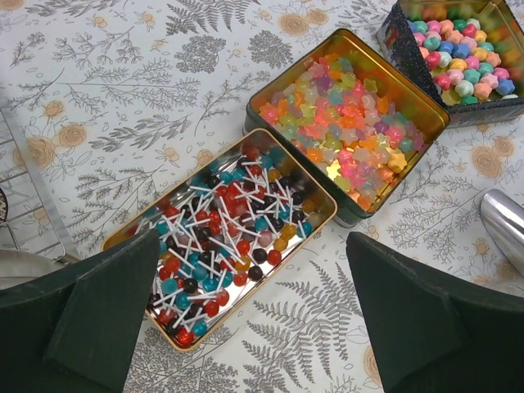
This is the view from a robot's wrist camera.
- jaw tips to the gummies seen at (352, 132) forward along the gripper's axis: 22 cm.
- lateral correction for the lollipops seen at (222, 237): Left.
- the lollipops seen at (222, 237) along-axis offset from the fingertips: 9 cm.
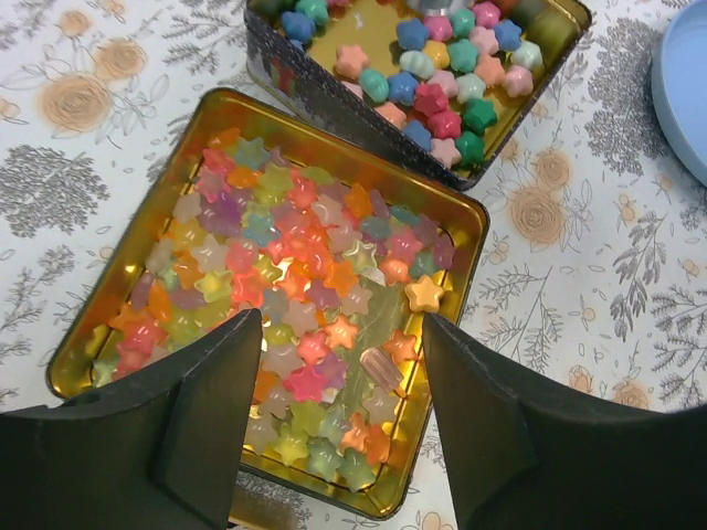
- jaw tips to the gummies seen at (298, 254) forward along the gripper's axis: 9 cm.
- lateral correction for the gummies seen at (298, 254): Left.
